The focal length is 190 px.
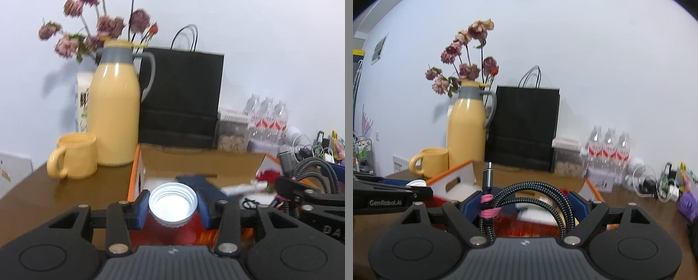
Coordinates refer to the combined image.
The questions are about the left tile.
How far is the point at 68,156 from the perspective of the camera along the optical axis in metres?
0.346

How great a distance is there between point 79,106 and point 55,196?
289 mm

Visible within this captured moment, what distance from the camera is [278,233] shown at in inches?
2.39

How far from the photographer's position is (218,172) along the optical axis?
1.464 ft

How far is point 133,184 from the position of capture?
240 mm

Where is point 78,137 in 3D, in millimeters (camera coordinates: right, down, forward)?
(-229, -7, 416)

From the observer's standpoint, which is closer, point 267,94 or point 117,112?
point 117,112

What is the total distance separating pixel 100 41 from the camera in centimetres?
42.4

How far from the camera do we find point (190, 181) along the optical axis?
0.331 meters

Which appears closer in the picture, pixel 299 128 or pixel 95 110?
pixel 95 110

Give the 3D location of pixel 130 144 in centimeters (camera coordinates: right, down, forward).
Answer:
(-10.7, 1.0, 46.4)

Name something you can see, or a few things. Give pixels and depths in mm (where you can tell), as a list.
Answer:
- white cap [173,207]: 129 mm
- red box [136,174]

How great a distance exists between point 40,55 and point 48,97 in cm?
20.1

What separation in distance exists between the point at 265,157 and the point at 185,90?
30.2cm

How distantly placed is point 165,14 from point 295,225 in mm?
721

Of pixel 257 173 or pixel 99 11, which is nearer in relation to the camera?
pixel 257 173

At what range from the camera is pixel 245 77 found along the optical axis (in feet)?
2.110

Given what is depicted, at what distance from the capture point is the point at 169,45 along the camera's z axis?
613 millimetres
